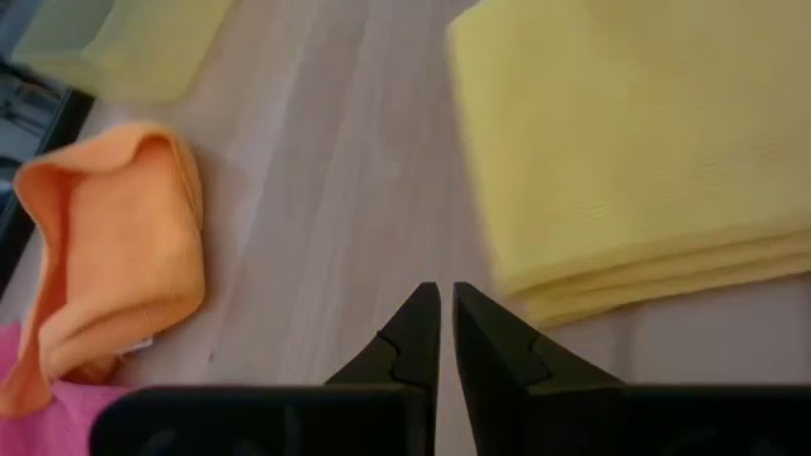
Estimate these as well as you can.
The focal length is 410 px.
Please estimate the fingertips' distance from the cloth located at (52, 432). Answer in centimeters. 26.9
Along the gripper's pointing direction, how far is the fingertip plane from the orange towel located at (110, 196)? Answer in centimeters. 15.0
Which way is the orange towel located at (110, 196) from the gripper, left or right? left
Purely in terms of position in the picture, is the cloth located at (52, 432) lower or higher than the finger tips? lower
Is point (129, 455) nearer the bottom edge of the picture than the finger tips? yes
